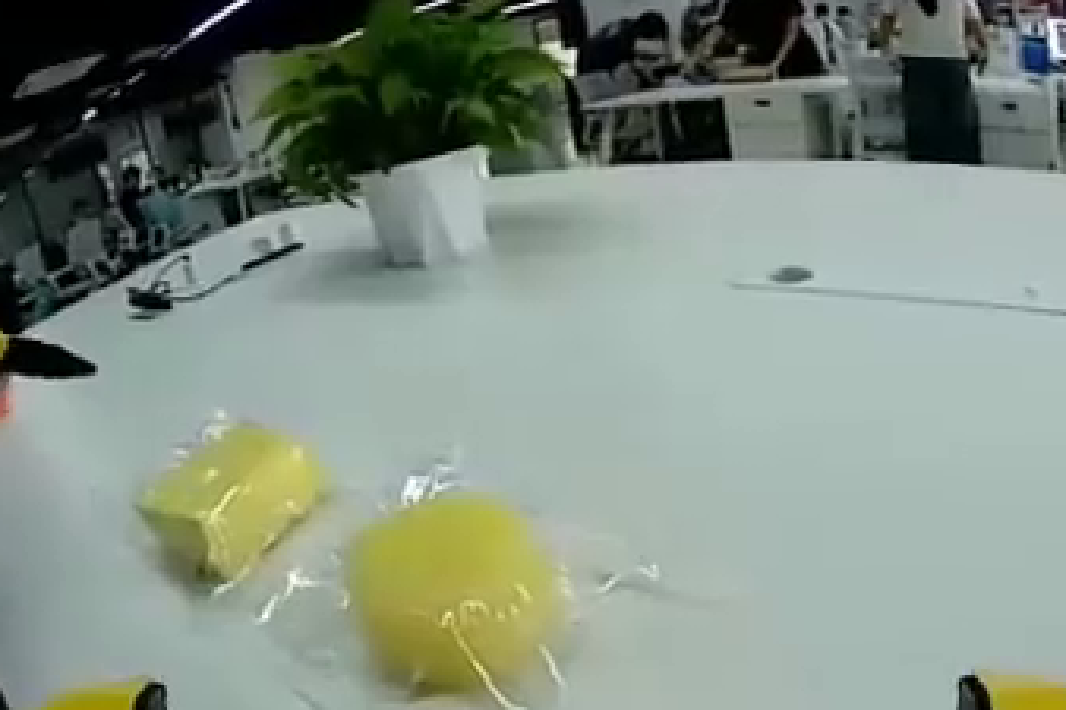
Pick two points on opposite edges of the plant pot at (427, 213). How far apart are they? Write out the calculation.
True span ≈ 13.6 cm
Opposite edges: (376, 226), (483, 199)
Span in pixels = √((483 - 376)² + (226 - 199)²) = 110 px
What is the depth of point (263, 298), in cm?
83.5
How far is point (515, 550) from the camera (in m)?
0.238
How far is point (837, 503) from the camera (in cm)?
28.5
